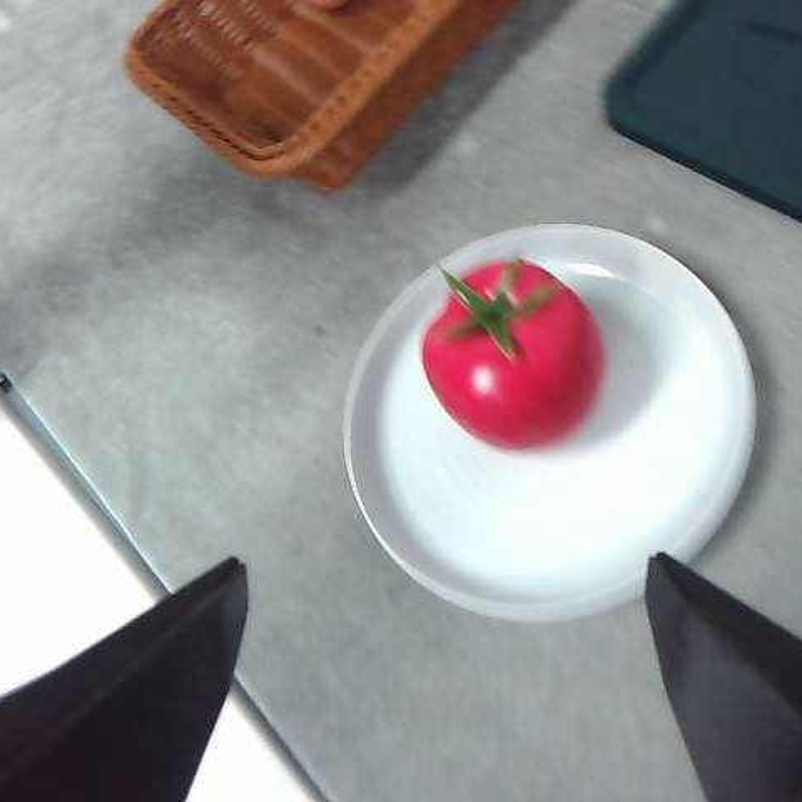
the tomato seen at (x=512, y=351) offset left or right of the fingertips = right: 0.026 metres
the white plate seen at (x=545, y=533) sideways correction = right: 0.043 metres
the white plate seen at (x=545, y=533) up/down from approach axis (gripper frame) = down: 0.104 metres
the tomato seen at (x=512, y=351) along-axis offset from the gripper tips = 0.185 metres
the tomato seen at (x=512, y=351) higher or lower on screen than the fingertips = higher
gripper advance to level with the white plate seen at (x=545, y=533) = 0.184 metres
